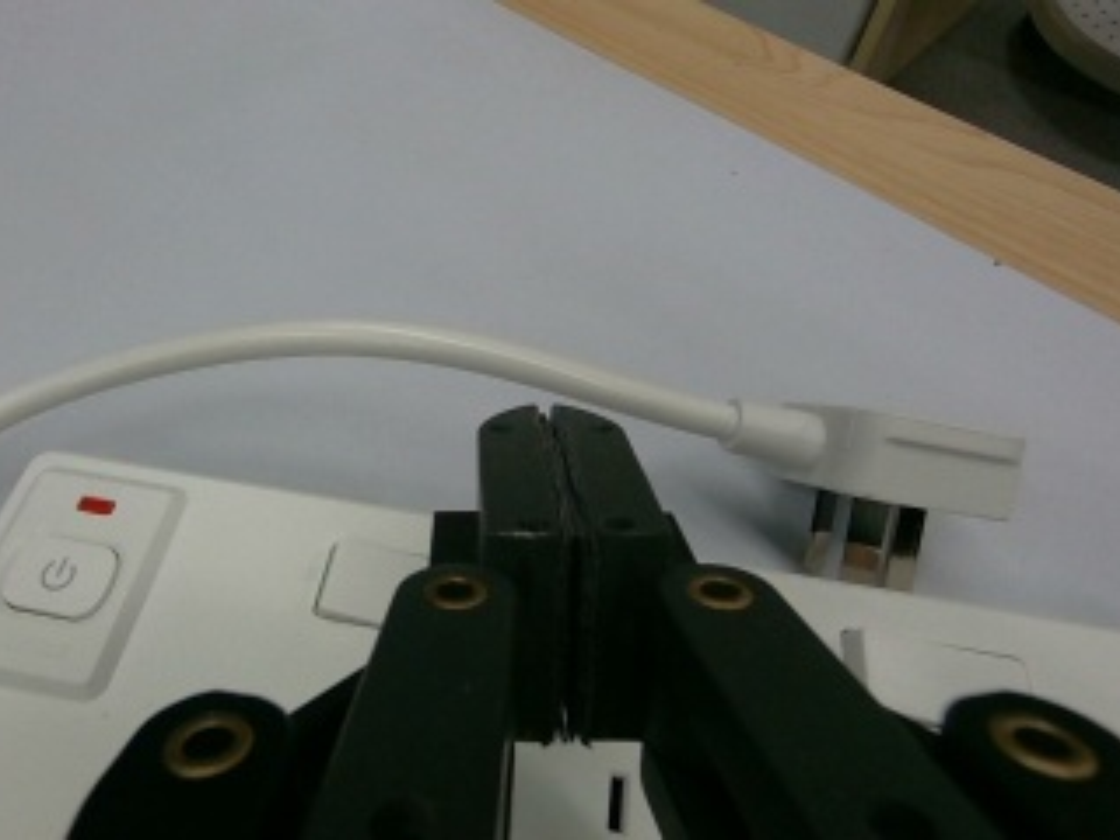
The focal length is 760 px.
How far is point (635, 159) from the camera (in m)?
0.24
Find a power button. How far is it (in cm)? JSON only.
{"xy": [61, 575], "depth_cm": 12.9}
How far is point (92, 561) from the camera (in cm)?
13.0
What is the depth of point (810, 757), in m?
0.05
